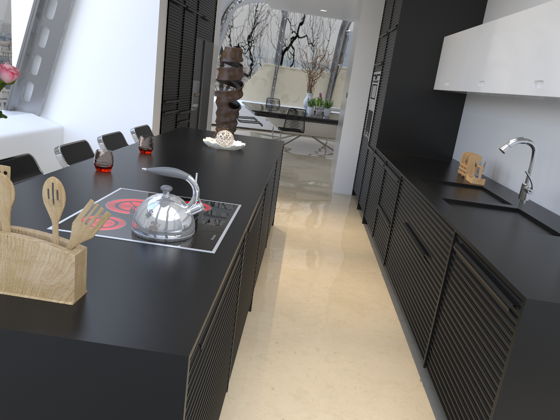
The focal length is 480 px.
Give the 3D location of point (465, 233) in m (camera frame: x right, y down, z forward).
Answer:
(0.86, 0.11, 2.24)

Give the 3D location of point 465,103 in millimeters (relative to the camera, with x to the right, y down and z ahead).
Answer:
(1900, -1094, 4963)

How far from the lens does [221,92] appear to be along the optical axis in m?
8.30

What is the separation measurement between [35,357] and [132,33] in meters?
4.57

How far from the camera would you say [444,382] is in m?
2.20

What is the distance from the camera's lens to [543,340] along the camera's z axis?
5.22 feet

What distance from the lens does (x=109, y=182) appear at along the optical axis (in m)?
2.28

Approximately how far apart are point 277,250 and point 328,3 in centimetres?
666

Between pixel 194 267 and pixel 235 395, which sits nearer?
pixel 194 267

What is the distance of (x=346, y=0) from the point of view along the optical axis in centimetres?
865

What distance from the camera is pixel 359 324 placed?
307 cm

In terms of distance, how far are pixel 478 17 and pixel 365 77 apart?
5.86 ft

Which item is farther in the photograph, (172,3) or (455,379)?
(172,3)

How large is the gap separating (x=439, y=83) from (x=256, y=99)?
890 cm

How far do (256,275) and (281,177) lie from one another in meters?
4.24

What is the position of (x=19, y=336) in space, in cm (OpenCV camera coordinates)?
(-55, 27, 102)

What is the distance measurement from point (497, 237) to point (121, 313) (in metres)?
1.77

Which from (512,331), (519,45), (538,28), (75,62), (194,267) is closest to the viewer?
(194,267)

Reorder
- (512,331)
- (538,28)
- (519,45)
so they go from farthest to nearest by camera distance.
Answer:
1. (519,45)
2. (538,28)
3. (512,331)

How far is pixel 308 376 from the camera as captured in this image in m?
2.46

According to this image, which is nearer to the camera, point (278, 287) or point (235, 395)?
point (235, 395)

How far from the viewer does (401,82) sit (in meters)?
4.98

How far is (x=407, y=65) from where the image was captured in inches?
194
